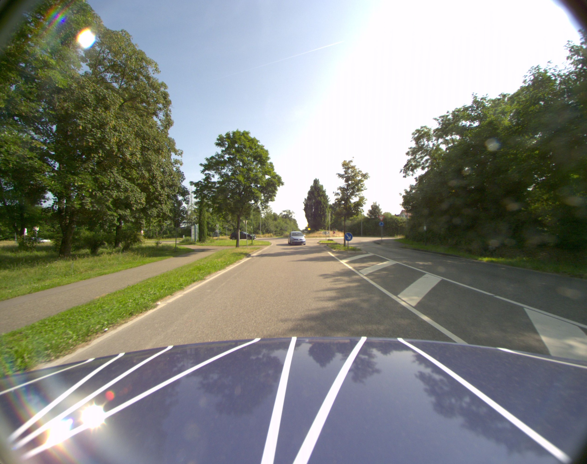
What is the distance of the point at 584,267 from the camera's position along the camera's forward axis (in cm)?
850

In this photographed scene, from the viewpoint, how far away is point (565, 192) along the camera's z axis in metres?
10.6

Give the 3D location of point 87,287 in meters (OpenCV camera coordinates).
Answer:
(-6.93, 1.79, 6.91)

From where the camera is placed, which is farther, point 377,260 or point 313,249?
point 313,249

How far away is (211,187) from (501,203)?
20.0 m

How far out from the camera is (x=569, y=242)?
981 centimetres

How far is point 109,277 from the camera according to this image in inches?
332

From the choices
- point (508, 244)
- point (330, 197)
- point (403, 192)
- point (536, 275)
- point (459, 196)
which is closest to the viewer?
point (536, 275)

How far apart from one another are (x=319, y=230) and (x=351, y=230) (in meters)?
21.0

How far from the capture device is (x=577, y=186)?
892 centimetres

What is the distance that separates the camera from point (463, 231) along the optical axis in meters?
16.2

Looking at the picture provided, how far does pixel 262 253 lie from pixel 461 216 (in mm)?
17465

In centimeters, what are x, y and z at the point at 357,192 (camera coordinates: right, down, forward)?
(473, -320, 1561)

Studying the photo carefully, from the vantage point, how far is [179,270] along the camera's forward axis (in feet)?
30.4

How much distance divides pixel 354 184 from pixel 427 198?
562 cm

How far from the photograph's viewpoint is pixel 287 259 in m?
12.3

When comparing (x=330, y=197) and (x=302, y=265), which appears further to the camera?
(x=330, y=197)

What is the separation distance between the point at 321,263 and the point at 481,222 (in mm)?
12906

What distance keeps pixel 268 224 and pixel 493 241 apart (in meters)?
62.8

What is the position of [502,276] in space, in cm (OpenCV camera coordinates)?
(756, 152, 750)

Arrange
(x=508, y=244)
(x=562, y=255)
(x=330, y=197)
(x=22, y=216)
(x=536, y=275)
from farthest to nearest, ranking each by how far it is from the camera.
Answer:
(x=330, y=197) > (x=22, y=216) > (x=508, y=244) > (x=562, y=255) > (x=536, y=275)

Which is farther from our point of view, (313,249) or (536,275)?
(313,249)

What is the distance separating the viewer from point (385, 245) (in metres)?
22.3
